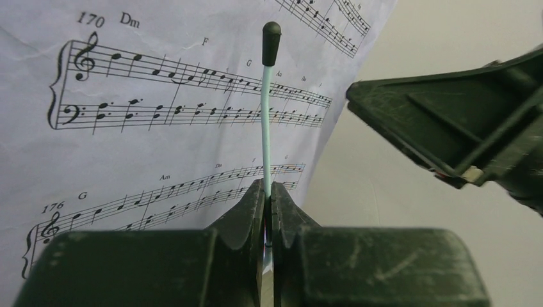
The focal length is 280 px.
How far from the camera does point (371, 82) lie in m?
0.181

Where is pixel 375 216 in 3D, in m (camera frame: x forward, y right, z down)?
(0.596, 0.225, 0.135)

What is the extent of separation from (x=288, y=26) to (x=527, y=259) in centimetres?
59.1

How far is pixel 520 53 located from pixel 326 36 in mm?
463

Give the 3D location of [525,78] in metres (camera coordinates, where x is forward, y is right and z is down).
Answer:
(0.150, 0.139, -0.041)

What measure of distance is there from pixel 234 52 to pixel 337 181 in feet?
1.877

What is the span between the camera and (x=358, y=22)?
161 mm

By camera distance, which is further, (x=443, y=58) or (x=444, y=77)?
(x=443, y=58)

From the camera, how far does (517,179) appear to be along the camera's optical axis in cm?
17.6

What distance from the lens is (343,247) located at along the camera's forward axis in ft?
0.109

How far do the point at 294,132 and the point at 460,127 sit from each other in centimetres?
9.7

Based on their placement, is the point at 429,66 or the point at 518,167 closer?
the point at 518,167

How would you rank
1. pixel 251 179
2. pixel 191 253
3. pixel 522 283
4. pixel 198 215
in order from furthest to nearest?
pixel 522 283 → pixel 251 179 → pixel 198 215 → pixel 191 253

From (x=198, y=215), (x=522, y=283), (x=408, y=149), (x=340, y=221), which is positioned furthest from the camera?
(x=340, y=221)

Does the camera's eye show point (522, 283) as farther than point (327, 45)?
Yes

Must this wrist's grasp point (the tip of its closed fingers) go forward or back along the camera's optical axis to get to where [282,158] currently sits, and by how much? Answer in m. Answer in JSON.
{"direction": "forward", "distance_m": 0.031}

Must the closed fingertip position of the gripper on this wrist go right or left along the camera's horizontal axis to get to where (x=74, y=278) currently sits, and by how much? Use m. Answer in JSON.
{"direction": "left", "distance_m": 0.019}

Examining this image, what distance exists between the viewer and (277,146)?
6.60 inches

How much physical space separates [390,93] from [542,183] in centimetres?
10.9

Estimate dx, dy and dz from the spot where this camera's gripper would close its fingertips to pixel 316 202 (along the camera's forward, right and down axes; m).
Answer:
(0.529, 0.113, 0.101)

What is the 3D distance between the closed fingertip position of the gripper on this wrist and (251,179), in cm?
1.3

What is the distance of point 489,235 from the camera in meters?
0.479

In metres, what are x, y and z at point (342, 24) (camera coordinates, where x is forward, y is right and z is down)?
(0.151, 0.039, -0.071)

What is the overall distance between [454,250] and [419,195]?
57.4 centimetres

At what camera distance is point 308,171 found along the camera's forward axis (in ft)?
0.721

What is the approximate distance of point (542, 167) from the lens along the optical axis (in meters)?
0.167

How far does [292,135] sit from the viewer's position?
175 millimetres
